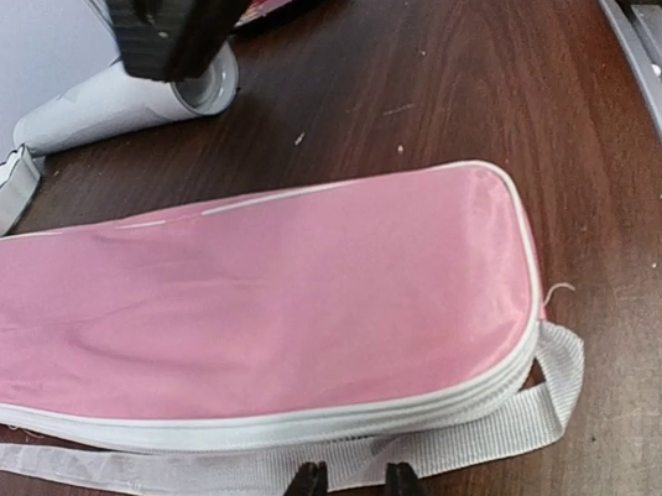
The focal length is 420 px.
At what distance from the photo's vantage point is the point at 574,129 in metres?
0.157

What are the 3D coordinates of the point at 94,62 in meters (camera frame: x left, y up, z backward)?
(0.433, 0.341, -0.629)

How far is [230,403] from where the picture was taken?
4.90 inches

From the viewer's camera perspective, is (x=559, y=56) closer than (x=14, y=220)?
Yes

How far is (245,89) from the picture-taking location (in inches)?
11.78

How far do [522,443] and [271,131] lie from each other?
0.697 feet

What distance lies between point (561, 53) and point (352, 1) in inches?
8.39

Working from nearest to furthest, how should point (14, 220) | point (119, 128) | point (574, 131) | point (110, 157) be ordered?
1. point (574, 131)
2. point (119, 128)
3. point (110, 157)
4. point (14, 220)

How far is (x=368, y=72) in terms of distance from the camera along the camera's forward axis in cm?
24.4

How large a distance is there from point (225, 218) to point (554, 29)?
22.0 centimetres

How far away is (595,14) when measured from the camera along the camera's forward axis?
0.198 m

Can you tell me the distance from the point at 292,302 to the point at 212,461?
6.9 centimetres

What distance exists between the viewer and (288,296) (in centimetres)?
14.8

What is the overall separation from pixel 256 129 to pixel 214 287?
12.8cm

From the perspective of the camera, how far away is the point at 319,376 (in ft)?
0.394

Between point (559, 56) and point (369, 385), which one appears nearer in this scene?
point (369, 385)

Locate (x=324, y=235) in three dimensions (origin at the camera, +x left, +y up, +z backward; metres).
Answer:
(0.002, 0.005, -0.160)

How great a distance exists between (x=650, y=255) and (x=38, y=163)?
0.651 meters

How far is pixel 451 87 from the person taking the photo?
204mm

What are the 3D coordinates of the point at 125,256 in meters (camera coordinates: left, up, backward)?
(0.114, -0.004, -0.212)

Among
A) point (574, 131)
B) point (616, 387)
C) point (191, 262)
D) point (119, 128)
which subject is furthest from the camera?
point (119, 128)

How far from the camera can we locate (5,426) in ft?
0.675

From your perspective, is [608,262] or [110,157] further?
[110,157]
